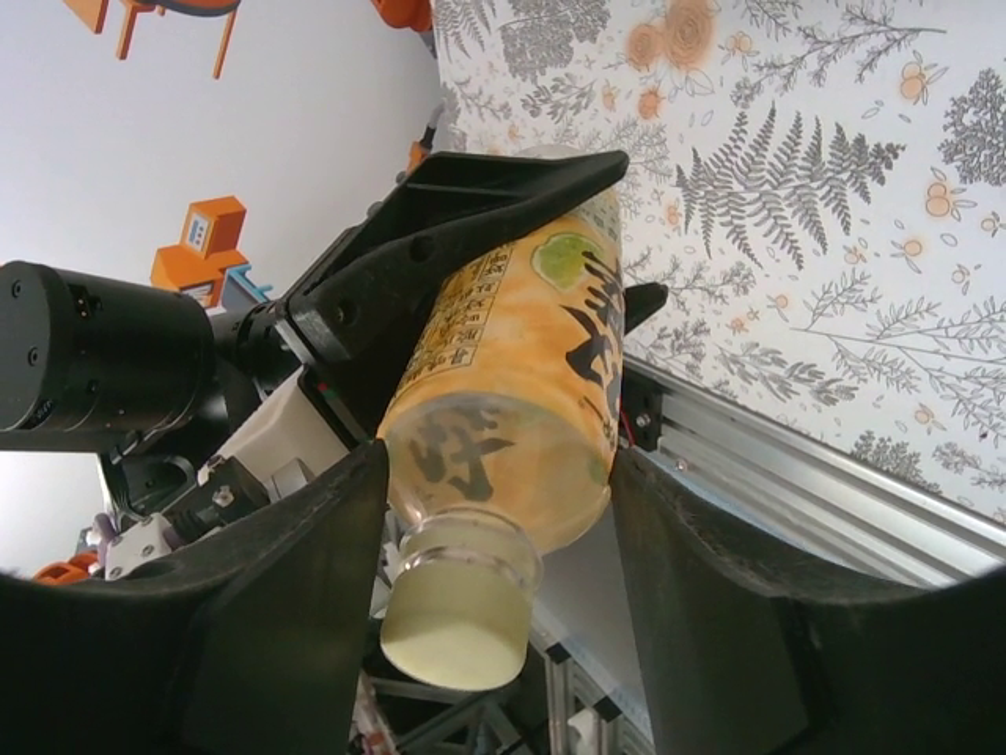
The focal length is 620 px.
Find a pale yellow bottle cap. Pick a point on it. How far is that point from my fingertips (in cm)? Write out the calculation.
Where the fingertips would meet: pixel (498, 454), depth ~ 14.9 cm
Pale yellow bottle cap: pixel (456, 629), depth ~ 11.6 cm
Forward = object depth - fingertip depth = 11.6 - 14.9 = -3.3 cm
Right of the fingertips ~ -0.8 cm
Down from the fingertips ~ 2.9 cm
Total distance = sqrt(forward**2 + right**2 + down**2) = sqrt((-3.3)**2 + (-0.8)**2 + 2.9**2) = 4.5 cm
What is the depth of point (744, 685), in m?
0.067
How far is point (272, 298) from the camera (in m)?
0.742
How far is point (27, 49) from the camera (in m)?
0.555
